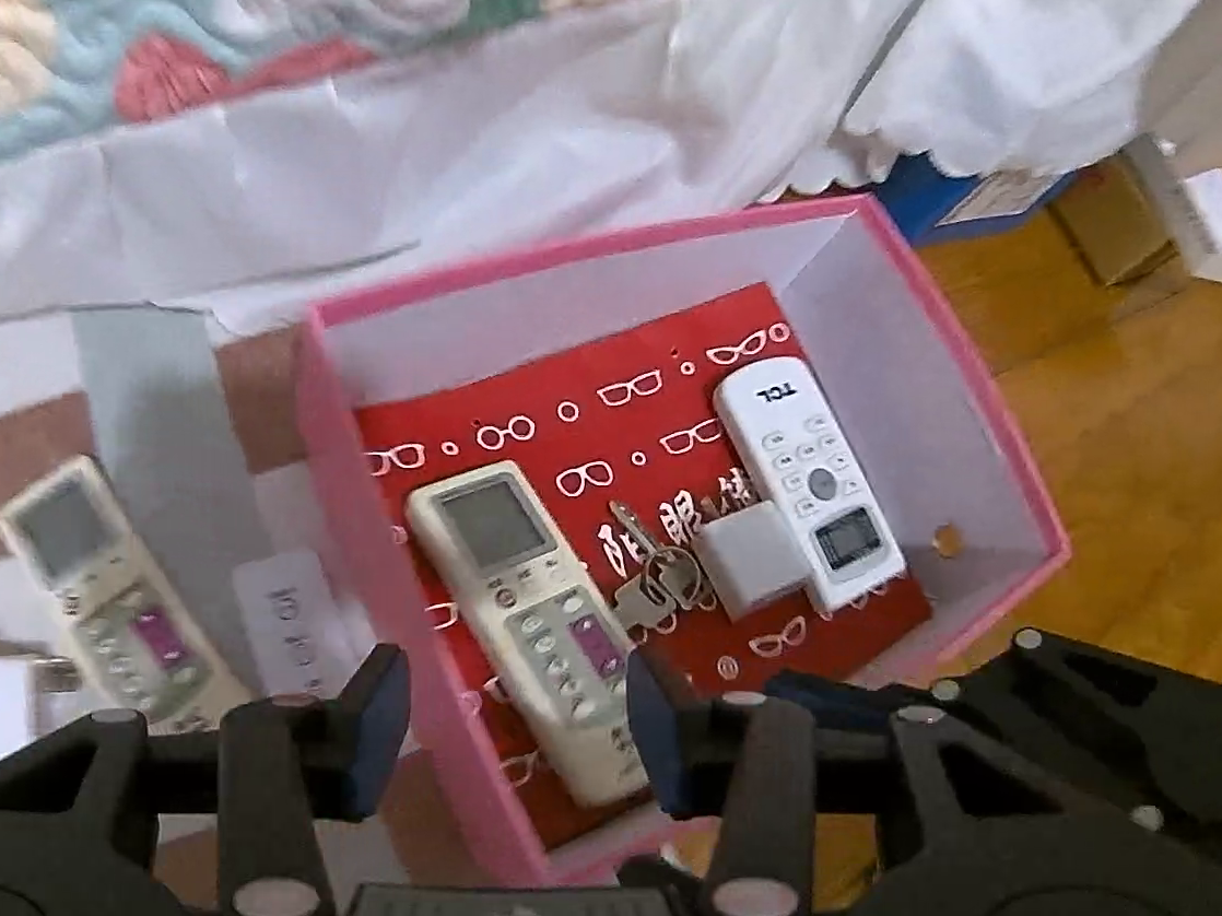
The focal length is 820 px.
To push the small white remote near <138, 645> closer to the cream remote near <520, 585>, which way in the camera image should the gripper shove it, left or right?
Right
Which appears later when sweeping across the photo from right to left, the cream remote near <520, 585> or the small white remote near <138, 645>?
The small white remote
